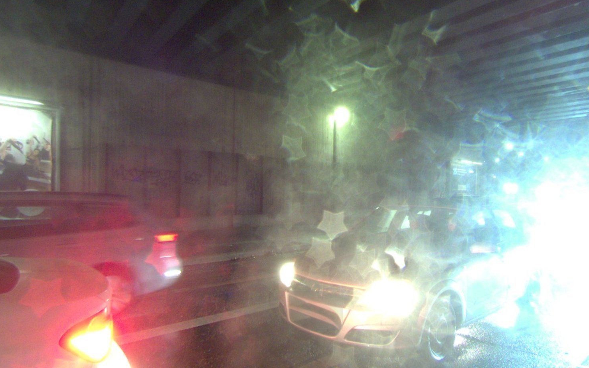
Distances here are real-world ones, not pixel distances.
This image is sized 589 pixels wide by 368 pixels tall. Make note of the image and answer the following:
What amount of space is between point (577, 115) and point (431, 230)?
1942 centimetres

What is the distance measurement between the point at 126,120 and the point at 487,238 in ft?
31.9

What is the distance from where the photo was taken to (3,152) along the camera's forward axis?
8844 millimetres

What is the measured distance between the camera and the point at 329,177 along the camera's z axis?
54.1 feet

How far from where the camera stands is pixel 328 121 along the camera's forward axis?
16432 mm

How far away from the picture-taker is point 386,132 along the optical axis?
19.4m

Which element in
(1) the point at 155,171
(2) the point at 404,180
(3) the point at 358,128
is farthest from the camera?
(2) the point at 404,180

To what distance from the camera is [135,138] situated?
1098 centimetres

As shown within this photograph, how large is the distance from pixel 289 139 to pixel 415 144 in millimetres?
9092

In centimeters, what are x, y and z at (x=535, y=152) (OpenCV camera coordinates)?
(4087, -507, 6804)

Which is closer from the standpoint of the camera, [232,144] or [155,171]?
[155,171]

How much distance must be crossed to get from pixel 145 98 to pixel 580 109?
1849 cm

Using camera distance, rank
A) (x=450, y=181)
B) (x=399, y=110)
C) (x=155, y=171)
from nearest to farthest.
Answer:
(x=155, y=171) → (x=399, y=110) → (x=450, y=181)

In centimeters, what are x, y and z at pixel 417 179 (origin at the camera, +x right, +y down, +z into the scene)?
(659, -23, 2135)

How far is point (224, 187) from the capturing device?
42.6 ft

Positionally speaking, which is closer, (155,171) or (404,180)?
(155,171)

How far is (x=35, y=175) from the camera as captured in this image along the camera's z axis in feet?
30.4

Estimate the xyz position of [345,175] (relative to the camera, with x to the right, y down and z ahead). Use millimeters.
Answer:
(2228, -365, 17266)

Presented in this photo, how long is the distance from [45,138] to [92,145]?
1105 millimetres

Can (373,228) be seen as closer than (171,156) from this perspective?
Yes

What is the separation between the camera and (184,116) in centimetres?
1201

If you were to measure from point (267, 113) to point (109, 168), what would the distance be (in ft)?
19.0

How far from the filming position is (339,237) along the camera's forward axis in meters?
4.71
